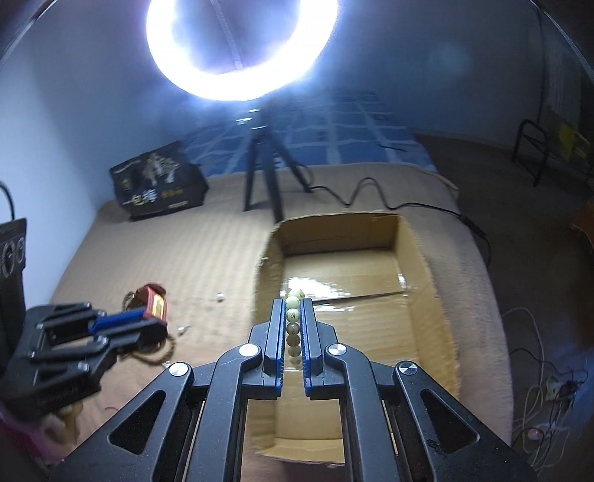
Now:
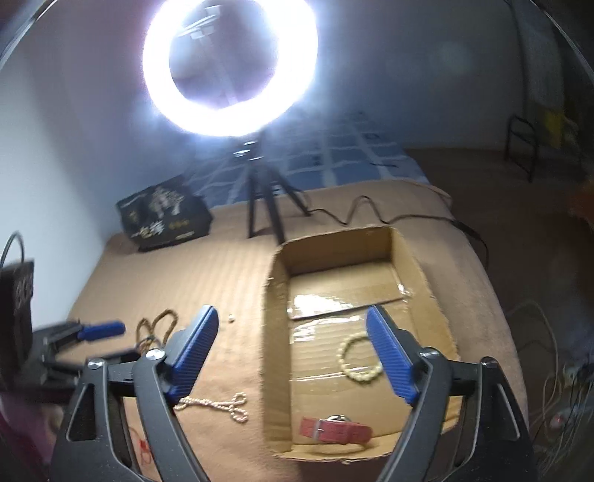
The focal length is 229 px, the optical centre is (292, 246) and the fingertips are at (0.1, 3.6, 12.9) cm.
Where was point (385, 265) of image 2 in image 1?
[387, 254]
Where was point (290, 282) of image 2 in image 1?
[285, 263]
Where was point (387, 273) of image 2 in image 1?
[389, 263]
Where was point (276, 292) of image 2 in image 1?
[270, 273]
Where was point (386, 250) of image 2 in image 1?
[390, 239]
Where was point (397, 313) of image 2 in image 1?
[395, 307]
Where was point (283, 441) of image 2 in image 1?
[266, 435]
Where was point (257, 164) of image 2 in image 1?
[260, 133]
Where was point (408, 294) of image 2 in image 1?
[409, 289]
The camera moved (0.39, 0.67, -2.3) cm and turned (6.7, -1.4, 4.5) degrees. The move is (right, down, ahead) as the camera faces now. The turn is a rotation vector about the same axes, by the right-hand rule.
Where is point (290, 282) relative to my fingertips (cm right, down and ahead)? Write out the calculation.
Same point in image 1: (285, 263)
Lens distortion: small
Corrected for the turn = (285, 263) rotated by (-6.7, 1.4, -4.5) degrees = (293, 291)
Shift in y = 291 − 282 = 9 px, too small to triangulate
Depth by eye ≈ 33.0 cm
Right of the camera = (x − centre x) × depth ÷ focal length = (290 − 292) × 33.0 ÷ 229 = -0.3 cm
Down from the camera = (y − centre y) × depth ÷ focal length = (282 − 246) × 33.0 ÷ 229 = 5.2 cm
Offset = (right, down, depth) − fingertips = (-0.3, 5.2, 33.0) − (0.1, 3.6, 12.9) = (-0.4, 1.6, 20.1) cm
Between the fingers? no
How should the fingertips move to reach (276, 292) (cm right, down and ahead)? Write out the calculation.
Same point in image 1: (270, 273)
Lens distortion: small
Corrected for the turn = (270, 273) rotated by (-6.7, 1.4, -4.5) degrees = (279, 302)
Shift in y = 302 − 292 = 10 px
Pixels from centre = 302 − 246 = 56 px
Depth = (focal length × move down − pixels from centre × move ahead) ÷ shift = (229 × 0.67 − 56 × (-2.3)) ÷ 10 = (153.43 − (-128.8)) ÷ 10 = 282.23 ÷ 10 = 28.2 cm
Right of the camera = (x − centre x) × depth ÷ focal length = (276 − 292) × 28.2 ÷ 229 = -2.0 cm
Down from the camera = (y − centre y) × depth ÷ focal length = (292 − 246) × 28.2 ÷ 229 = 5.7 cm
Offset = (right, down, depth) − fingertips = (-2.0, 5.7, 28.2) − (0.1, 3.6, 12.9) = (-2.1, 2.1, 15.3) cm
Between the fingers? no
